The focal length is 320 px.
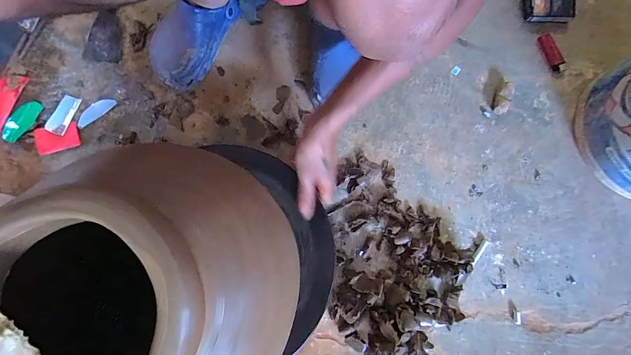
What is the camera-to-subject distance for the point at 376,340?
1.729 feet

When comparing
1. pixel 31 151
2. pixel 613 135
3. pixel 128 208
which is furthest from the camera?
pixel 31 151

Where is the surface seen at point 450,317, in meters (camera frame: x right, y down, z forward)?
(0.231, 0.237, 0.548)

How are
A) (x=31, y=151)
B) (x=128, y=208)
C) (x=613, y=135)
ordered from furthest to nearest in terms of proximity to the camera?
(x=31, y=151) → (x=613, y=135) → (x=128, y=208)

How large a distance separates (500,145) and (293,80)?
16.12 inches

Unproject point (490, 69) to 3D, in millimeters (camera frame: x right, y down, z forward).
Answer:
(337, -208, 621)

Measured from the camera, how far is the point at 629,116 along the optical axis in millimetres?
499

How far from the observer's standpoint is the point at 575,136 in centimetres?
59.8

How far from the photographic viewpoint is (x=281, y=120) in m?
0.602

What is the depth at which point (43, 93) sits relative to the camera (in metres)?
0.594

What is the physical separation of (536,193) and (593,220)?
0.113 m

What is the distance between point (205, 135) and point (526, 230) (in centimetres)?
61.2

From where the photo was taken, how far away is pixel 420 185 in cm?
58.9

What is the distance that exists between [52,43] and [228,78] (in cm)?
33.6

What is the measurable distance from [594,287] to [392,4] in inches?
25.44

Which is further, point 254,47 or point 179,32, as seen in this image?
point 254,47

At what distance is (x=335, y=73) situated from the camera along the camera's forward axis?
21.84 inches

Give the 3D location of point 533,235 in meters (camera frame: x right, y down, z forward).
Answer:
(0.391, 0.105, 0.578)

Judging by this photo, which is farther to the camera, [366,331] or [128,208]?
[366,331]

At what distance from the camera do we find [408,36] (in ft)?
0.745

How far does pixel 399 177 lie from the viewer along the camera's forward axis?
0.590 metres

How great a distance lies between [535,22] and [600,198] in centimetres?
36.0

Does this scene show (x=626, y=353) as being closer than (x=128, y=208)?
No
